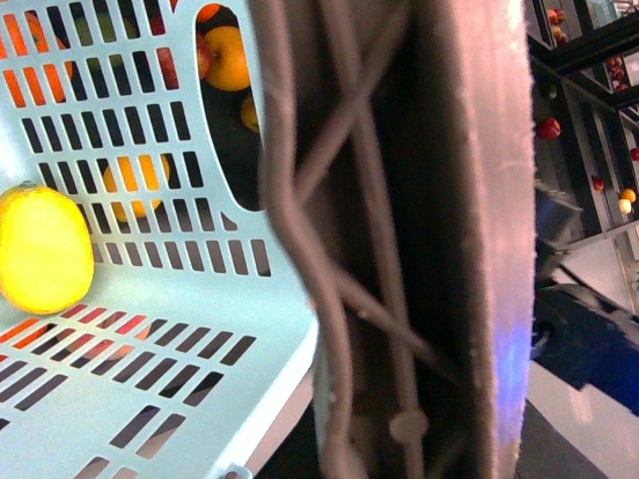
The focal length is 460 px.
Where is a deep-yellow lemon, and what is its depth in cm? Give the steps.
Position in the image: (38, 248)
Opposite edges: (43, 185), (43, 315)
Span in pixels = 315 - 185 = 130 px
Physical span: about 7.9 cm
Distance = focal length * physical span / span in pixels = 460 * 7.9 / 130 = 28.0 cm
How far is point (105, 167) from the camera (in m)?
0.283
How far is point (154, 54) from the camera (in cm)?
24.5
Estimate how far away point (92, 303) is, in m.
0.289
